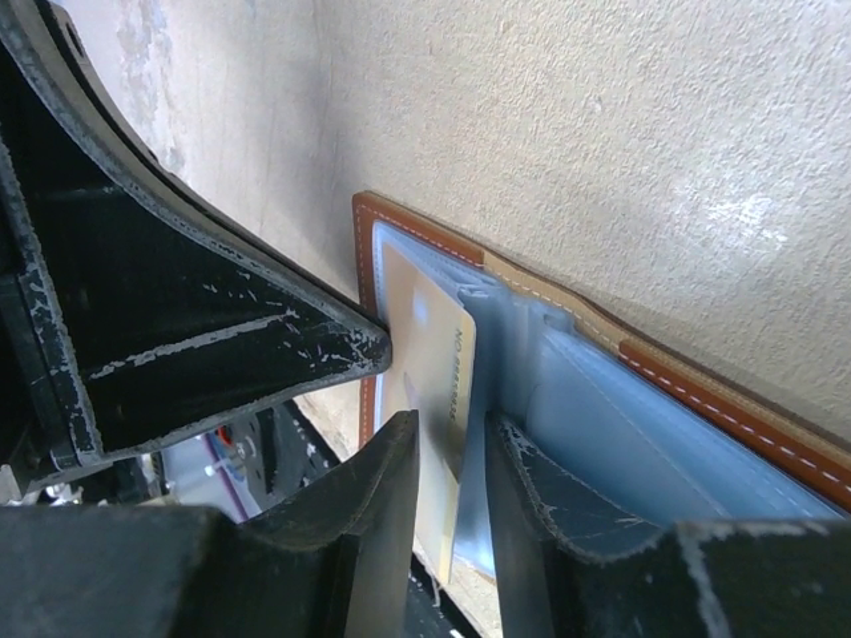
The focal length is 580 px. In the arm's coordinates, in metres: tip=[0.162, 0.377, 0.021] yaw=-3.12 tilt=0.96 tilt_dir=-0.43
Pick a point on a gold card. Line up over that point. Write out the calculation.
Gold card: pixel (424, 386)
Spot straight below the gripper: (452, 428)
Offset right in the picture ≈ -0.015 m
Offset up in the picture ≈ 0.005 m
Picture right, in the arm's axes = (cos(yaw), sin(yaw)) = (cos(-3.12), sin(-3.12)) = (-1.000, -0.022)
Picture up, in the arm's axes = (-sin(yaw), cos(yaw)) = (0.022, -1.000)
Move = offset right · picture right + offset up · picture up = -0.015 · (-1.000, -0.022) + 0.005 · (0.022, -1.000) = (0.015, -0.005) m
New position = tip + move = (0.162, 0.377) + (0.015, -0.005) = (0.177, 0.372) m
Length of the move = √(0.015² + (-0.005)²) = 0.016 m
Already lined up (within 0.02 m)? 0.016 < 0.02, so yes
